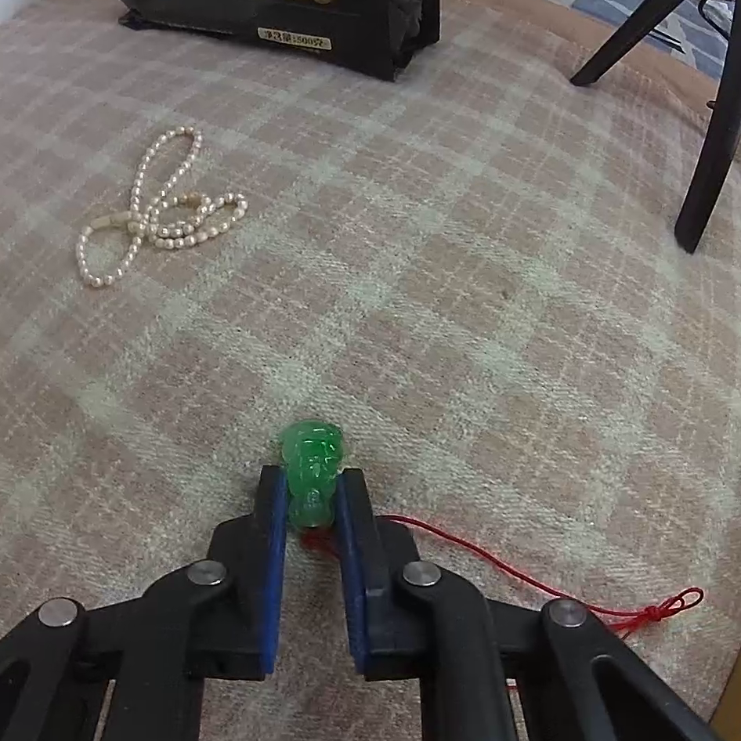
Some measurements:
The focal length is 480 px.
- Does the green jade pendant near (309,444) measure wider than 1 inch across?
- No.
